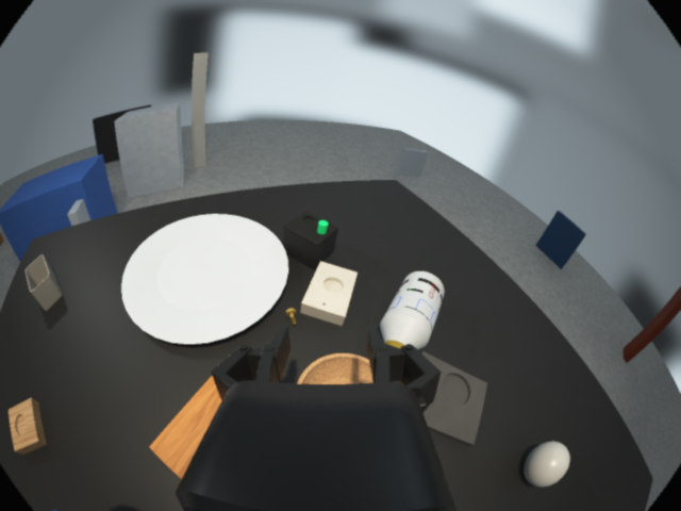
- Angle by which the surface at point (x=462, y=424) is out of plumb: 90°
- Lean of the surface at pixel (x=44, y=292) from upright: 0°
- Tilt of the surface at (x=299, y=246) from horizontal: 90°
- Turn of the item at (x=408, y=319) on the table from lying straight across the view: 59°
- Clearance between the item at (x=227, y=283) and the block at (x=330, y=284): 3cm
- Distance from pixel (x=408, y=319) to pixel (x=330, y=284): 12cm
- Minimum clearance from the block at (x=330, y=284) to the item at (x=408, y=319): 4cm
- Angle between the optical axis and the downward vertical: 50°
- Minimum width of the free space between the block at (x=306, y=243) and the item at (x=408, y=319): 12cm
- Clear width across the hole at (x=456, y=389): 4cm
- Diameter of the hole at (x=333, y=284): 3cm
